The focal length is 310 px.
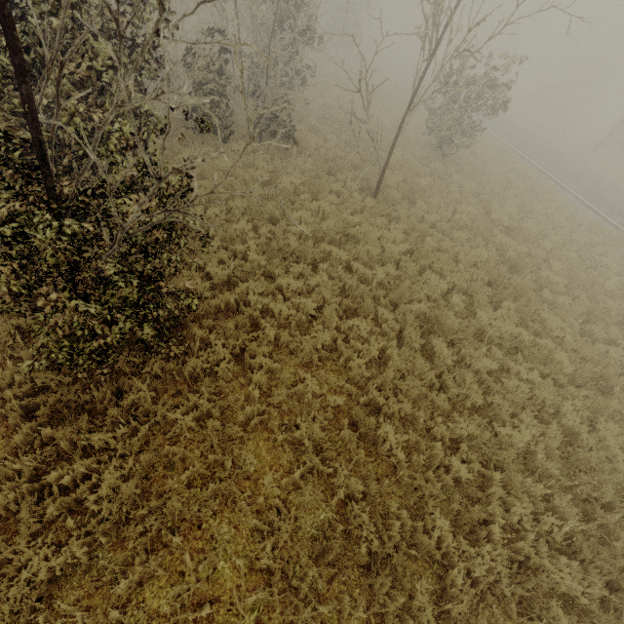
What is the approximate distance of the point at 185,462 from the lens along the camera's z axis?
4543mm

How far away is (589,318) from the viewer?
9.18m

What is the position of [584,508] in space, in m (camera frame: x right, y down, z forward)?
(4.64, 3.35, 5.32)

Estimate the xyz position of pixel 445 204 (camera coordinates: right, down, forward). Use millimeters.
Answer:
(5479, -4435, 12844)

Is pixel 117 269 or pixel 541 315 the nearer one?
pixel 117 269

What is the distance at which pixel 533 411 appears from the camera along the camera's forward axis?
21.8 feet

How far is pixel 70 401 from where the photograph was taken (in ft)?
14.6

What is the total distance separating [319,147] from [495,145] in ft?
51.6

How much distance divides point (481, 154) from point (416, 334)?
17.7 meters

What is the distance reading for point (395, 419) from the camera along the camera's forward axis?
18.3ft

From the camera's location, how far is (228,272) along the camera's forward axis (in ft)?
23.3

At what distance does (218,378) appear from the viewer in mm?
5562

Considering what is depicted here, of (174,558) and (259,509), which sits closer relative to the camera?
(174,558)

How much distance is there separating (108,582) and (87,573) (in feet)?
0.89

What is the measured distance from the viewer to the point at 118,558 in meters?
3.51

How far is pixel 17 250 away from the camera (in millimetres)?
2715

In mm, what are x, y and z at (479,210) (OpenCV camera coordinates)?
(6754, -4115, 12602)

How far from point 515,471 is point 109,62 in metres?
9.45

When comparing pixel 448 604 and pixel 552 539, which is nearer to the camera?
pixel 448 604

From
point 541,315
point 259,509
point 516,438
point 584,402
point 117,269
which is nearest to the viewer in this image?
point 117,269

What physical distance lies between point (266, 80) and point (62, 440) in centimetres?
1256

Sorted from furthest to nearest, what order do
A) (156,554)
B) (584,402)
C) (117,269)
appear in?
(584,402) → (156,554) → (117,269)
